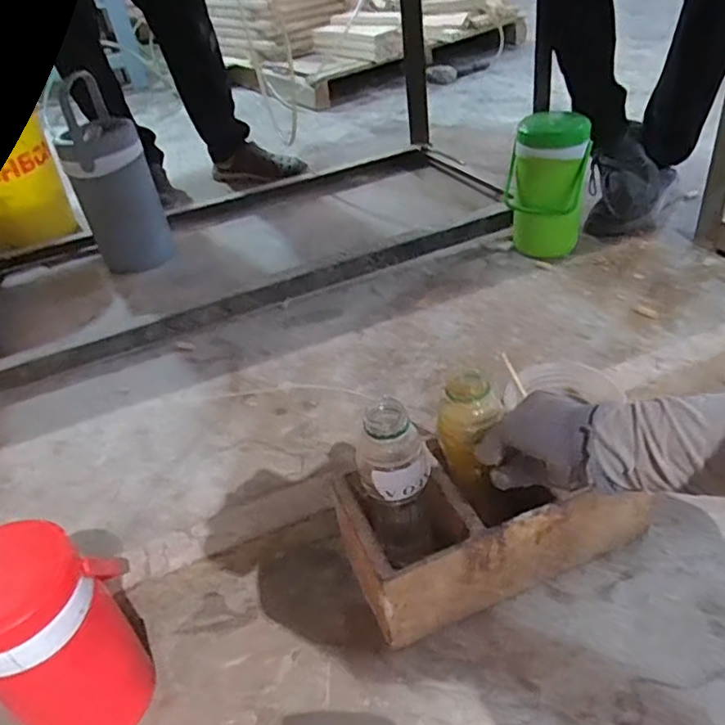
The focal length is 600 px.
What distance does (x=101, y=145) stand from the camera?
3.678 ft

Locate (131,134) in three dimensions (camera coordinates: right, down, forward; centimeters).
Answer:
(-45.1, -44.5, 117.2)

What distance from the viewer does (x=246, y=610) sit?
62.2 centimetres

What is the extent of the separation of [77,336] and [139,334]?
0.126 meters

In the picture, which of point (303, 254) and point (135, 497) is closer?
point (135, 497)

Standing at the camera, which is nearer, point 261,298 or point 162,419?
point 162,419

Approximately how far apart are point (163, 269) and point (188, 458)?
1.946 feet

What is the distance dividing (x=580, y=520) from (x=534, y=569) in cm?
6.6

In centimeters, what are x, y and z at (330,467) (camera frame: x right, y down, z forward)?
(-4.2, 13.5, 77.3)

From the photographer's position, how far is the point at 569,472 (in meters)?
0.431

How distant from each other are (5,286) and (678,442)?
1.315m

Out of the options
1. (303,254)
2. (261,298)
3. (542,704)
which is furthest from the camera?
(303,254)

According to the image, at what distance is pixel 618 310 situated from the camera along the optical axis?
954 mm

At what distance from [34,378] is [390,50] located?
1.675 meters

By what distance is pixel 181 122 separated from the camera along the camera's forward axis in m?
1.975

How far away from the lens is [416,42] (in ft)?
4.764

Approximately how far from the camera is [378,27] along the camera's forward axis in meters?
2.093

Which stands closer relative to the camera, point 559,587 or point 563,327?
point 559,587

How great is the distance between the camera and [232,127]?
1.536 metres

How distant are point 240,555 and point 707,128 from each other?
4.299ft

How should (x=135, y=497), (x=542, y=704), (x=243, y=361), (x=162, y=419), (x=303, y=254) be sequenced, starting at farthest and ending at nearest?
(x=303, y=254) > (x=243, y=361) > (x=162, y=419) > (x=135, y=497) > (x=542, y=704)

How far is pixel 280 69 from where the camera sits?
2.239 meters

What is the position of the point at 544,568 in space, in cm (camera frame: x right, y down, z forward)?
(17.9, 20.3, 59.1)
